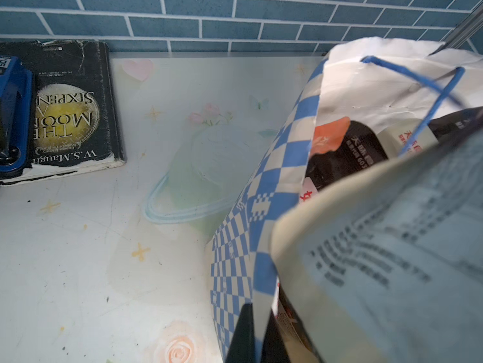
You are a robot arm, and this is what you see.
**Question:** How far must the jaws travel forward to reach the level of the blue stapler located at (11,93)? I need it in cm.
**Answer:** Approximately 23.4 centimeters.

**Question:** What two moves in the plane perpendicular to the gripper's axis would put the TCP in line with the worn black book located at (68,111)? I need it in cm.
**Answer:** 27.9 centimeters left and 3.3 centimeters up.

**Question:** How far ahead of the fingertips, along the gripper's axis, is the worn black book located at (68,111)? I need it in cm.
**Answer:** Approximately 27.1 centimeters.

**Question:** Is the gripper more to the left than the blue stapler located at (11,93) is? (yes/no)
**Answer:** No.

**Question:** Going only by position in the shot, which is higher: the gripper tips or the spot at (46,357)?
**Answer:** The gripper tips.

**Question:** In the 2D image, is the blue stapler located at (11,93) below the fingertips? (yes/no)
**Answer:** No.

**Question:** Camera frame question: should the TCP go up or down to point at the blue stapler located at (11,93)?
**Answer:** Up.

